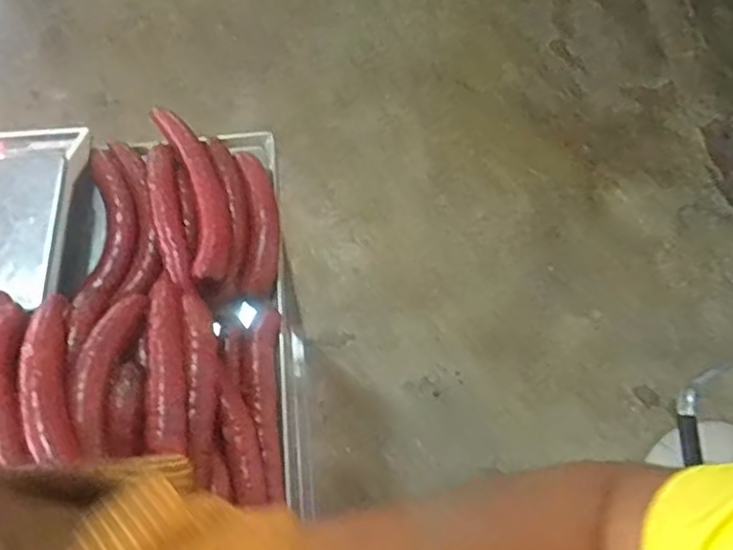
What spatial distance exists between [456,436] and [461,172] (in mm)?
766

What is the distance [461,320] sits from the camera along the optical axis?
1729 millimetres

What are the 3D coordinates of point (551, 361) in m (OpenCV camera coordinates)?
(0.472, 0.222, 1.692)

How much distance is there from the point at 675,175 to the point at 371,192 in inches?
36.78

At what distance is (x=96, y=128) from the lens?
1.96 m

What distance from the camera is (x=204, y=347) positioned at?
71.8 centimetres

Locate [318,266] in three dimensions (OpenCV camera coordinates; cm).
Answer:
(-13.6, -2.3, 178.6)

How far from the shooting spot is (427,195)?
188.7 centimetres

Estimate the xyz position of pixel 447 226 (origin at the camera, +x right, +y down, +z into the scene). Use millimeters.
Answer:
(231, -140, 1859)

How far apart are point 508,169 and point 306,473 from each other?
3.608 feet

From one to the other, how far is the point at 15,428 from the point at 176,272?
0.882 ft

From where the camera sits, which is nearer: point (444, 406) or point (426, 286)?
point (444, 406)

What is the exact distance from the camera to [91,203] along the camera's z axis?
34.92 inches

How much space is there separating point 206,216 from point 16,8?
77.34 inches

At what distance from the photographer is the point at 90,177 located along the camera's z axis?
2.918ft

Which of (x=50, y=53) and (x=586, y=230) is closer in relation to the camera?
(x=586, y=230)

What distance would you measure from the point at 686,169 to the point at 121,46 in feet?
6.03

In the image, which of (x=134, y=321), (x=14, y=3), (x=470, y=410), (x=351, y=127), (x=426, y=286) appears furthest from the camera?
(x=14, y=3)

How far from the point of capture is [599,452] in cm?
158.9

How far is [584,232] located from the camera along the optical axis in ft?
6.14

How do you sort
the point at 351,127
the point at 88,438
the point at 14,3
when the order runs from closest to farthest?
the point at 88,438
the point at 351,127
the point at 14,3

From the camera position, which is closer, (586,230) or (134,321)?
(134,321)

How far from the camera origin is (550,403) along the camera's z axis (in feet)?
5.36
